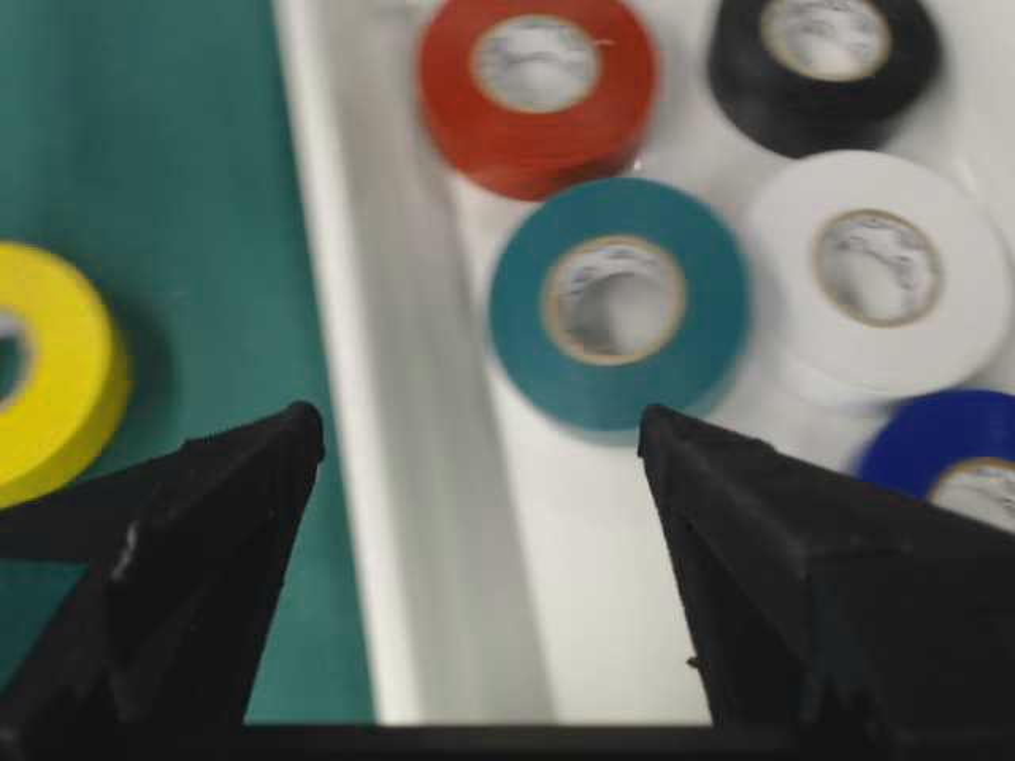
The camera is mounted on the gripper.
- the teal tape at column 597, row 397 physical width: 70 mm
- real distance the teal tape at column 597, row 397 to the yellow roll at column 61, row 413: 143 mm
